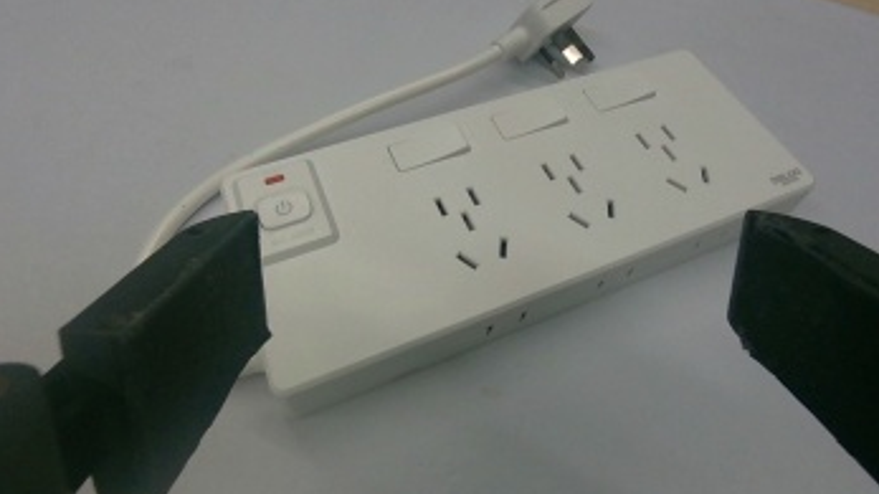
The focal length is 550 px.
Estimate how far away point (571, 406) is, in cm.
18.3
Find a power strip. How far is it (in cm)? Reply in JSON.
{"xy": [467, 221], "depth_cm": 19.4}
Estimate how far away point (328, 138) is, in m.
0.243
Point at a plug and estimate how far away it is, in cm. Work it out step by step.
Location: (550, 41)
Endpoints: (536, 2), (576, 67)
Size in pixels = sqrt((576 - 536)**2 + (67 - 2)**2) = 76 px
Physical size ~ 3.6 cm
Depth = focal length * physical size / size in pixels = 550 * 3.6 / 76 = 26.1 cm
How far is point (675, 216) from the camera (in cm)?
20.1
